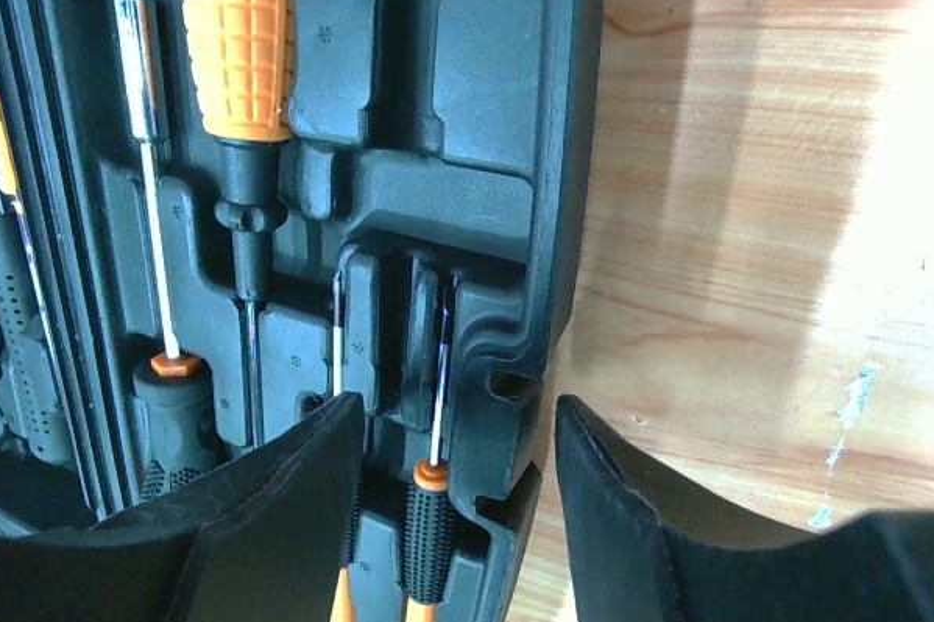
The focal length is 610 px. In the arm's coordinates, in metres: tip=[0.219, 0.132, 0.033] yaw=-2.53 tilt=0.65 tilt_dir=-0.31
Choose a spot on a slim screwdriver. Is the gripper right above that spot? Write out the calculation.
Slim screwdriver: pixel (431, 516)
Where the gripper would land: (457, 409)
Error right in the image ≈ -0.001 m
Error up in the image ≈ -0.025 m
Image right, in the arm's axes = (cos(yaw), sin(yaw)) = (cos(-2.53), sin(-2.53)) = (-0.819, -0.574)
Image up, in the arm's axes = (-sin(yaw), cos(yaw)) = (0.574, -0.819)
Move = error right * image right + error up * image up = -0.001 * (-0.819, -0.574) + (-0.025) * (0.574, -0.819) = (-0.014, 0.021) m
New position = tip + move = (0.219, 0.132) + (-0.014, 0.021) = (0.205, 0.153) m
Distance to move = sqrt((-0.014)^2 + 0.021^2) = 0.025 m
Lined up (within 0.02 m)? 0.025 >= 0.02, so no
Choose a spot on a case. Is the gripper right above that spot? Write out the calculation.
Case: pixel (442, 106)
Where the gripper would land: (457, 409)
Error right in the image ≈ 0.004 m
Error up in the image ≈ 0.070 m
Image right, in the arm's axes = (cos(yaw), sin(yaw)) = (cos(-2.53), sin(-2.53)) = (-0.819, -0.574)
Image up, in the arm's axes = (-sin(yaw), cos(yaw)) = (0.574, -0.819)
Move = error right * image right + error up * image up = 0.004 * (-0.819, -0.574) + 0.070 * (0.574, -0.819) = (0.037, -0.060) m
New position = tip + move = (0.219, 0.132) + (0.037, -0.060) = (0.256, 0.072) m
Distance to move = sqrt(0.037^2 + (-0.060)^2) = 0.070 m
Lined up (within 0.02 m)? 0.070 >= 0.02, so no
